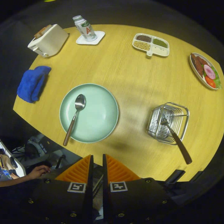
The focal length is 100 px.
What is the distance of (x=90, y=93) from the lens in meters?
0.321

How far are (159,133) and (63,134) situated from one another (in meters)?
0.327

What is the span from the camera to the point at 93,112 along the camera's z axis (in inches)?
12.55

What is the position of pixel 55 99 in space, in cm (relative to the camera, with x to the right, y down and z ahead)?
(-22.5, -6.2, 35.8)

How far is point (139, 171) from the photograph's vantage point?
25.8cm

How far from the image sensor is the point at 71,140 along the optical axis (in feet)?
1.004

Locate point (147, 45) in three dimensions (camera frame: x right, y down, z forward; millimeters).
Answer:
(164, -323, 310)

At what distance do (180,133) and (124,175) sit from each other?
0.286m

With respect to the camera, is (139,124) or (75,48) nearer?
(139,124)

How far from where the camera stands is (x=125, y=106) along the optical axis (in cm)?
31.4

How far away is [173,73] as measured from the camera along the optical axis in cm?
30.3

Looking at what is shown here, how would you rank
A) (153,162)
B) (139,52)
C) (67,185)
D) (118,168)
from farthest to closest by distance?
(139,52) > (153,162) > (118,168) > (67,185)

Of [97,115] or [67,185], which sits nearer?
[67,185]

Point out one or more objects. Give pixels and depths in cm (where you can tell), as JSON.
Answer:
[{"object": "crumpled blue cloth", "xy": [33, 83], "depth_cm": 29.9}, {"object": "fork", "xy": [176, 140]}, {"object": "spoon", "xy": [74, 118], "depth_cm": 29.7}, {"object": "pale green plate", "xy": [100, 106], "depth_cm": 31.9}, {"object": "small bottle", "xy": [84, 28]}, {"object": "white divided tray", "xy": [150, 44]}]

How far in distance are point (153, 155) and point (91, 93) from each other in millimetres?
304

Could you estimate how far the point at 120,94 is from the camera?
323 mm

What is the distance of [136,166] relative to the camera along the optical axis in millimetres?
264

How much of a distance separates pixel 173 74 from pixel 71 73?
15.88 inches
